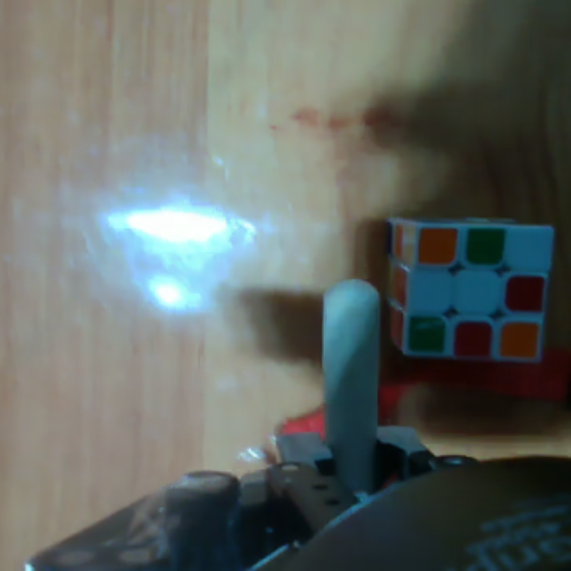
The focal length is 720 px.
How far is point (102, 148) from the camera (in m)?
0.348
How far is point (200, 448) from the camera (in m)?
0.366
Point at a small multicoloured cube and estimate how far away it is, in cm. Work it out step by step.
Position in the image: (468, 264)
Edges: (468, 358), (471, 219)
Apparent size = √((471 - 468)² + (358 - 219)²) = 139 px
Real size ≈ 5.7 cm
Distance = focal length · real size / apparent size = 720 · 5.7 / 139 = 29.5 cm
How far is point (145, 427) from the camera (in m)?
0.366
